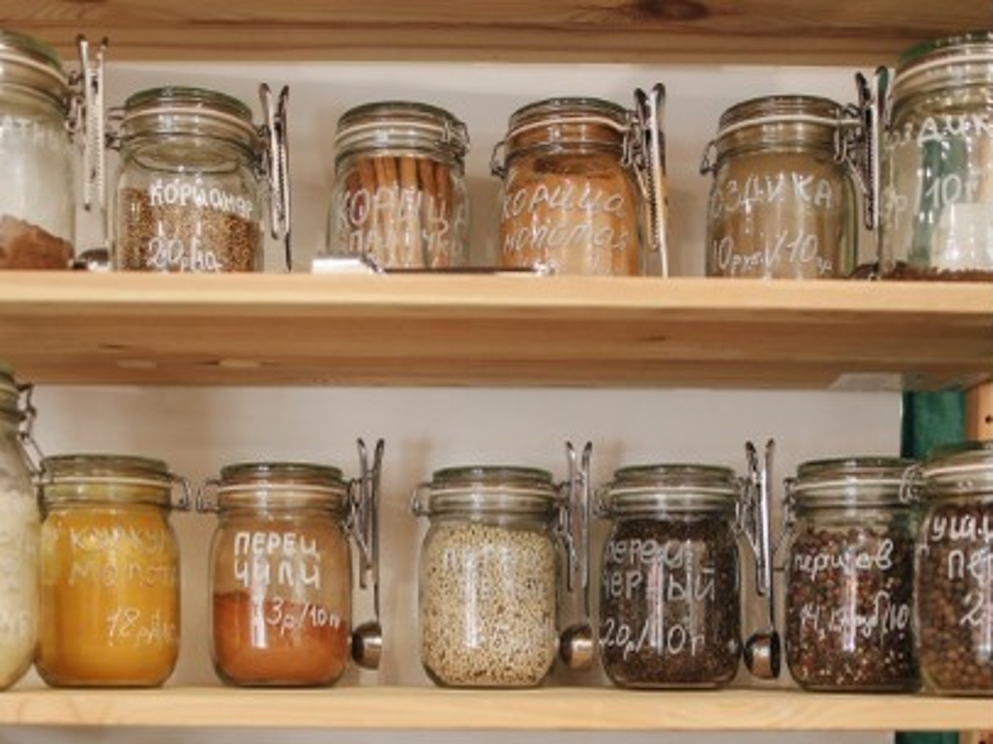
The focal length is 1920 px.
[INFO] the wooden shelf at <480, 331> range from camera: 107.3 cm
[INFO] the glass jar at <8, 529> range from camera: 104.6 cm
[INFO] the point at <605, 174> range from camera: 109.8 cm
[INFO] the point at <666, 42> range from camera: 120.1 cm
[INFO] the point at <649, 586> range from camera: 109.6 cm
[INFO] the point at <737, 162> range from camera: 111.7 cm
